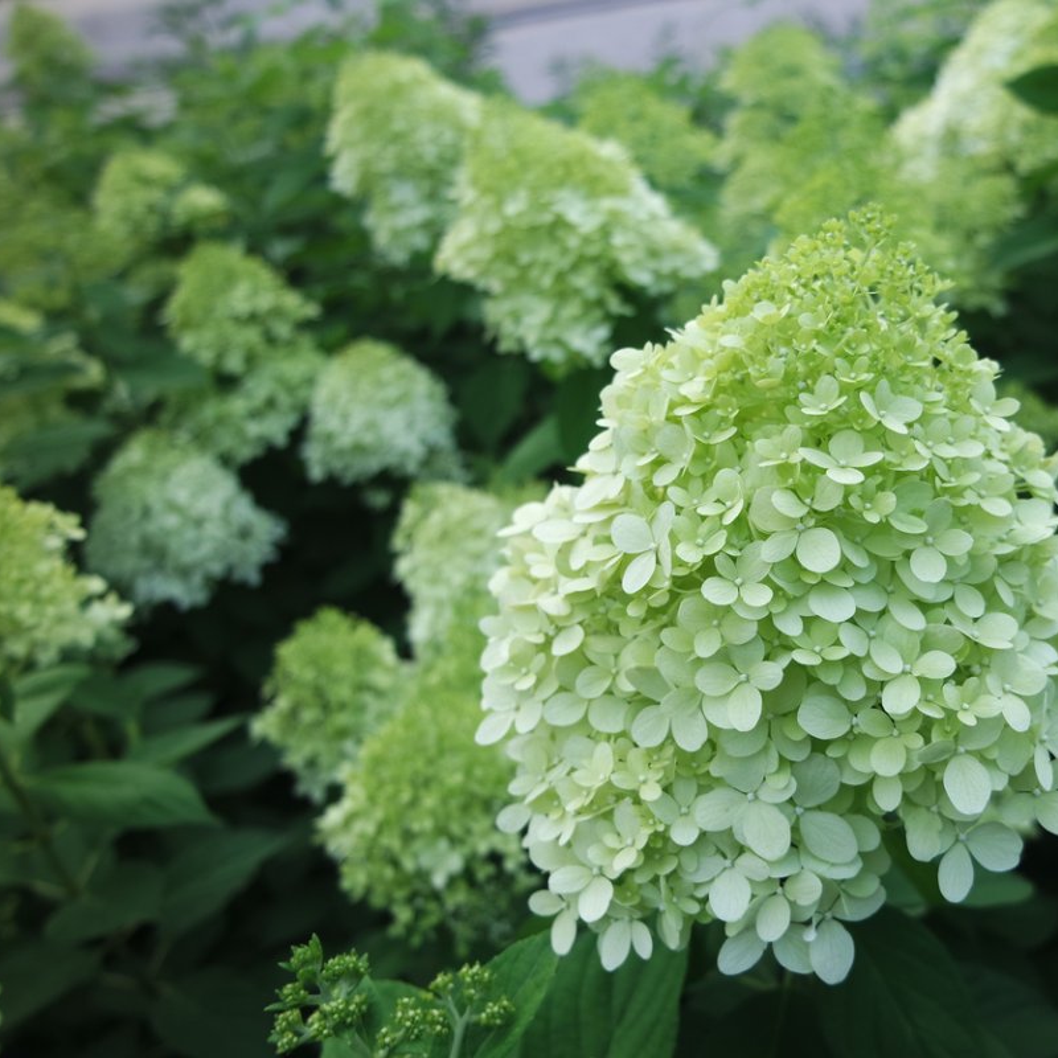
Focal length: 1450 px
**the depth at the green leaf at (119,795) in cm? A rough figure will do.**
64

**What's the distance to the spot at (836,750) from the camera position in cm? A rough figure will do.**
39

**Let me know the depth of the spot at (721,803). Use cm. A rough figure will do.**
39

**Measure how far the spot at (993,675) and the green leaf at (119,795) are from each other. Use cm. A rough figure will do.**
43

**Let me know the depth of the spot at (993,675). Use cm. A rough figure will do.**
39

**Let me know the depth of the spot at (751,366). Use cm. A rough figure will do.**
40

